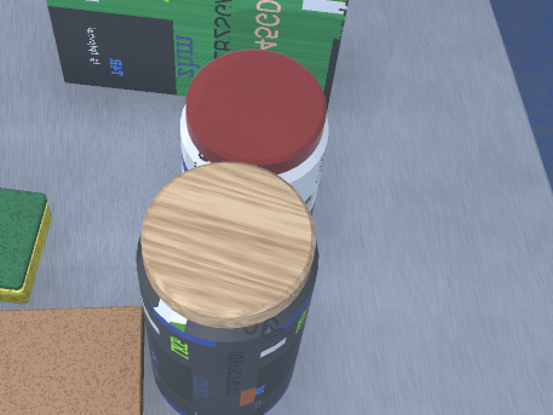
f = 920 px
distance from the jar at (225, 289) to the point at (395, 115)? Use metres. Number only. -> 0.260
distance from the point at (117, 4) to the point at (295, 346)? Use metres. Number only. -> 0.216
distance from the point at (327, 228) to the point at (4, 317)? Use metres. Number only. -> 0.184
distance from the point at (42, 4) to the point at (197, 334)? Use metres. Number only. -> 0.325
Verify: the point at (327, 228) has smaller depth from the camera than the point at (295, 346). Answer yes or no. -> no
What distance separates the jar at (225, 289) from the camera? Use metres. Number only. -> 0.353
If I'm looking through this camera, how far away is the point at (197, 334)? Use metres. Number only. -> 0.364
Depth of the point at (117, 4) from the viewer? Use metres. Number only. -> 0.503
